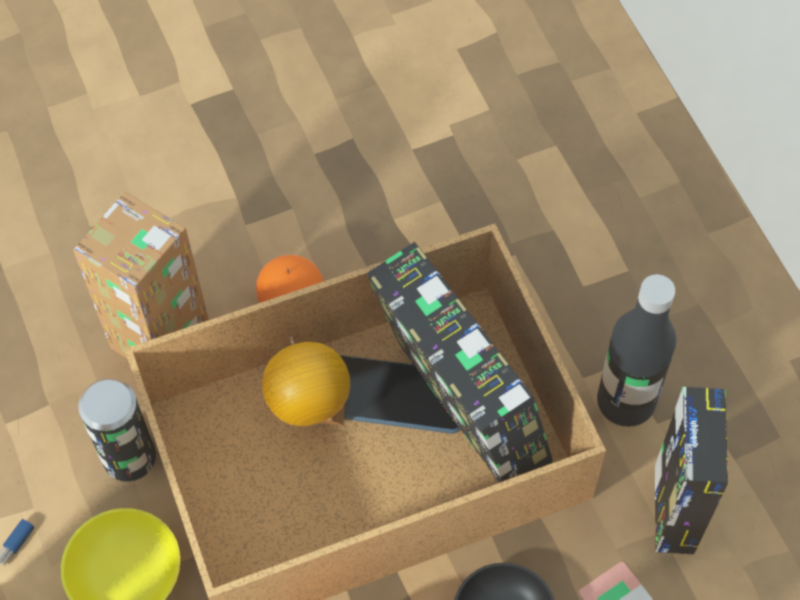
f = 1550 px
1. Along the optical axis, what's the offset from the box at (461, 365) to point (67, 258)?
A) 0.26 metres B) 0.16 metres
A
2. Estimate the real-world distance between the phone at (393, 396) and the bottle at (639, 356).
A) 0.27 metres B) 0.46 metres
A
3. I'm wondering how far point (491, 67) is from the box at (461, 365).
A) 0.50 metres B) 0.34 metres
A
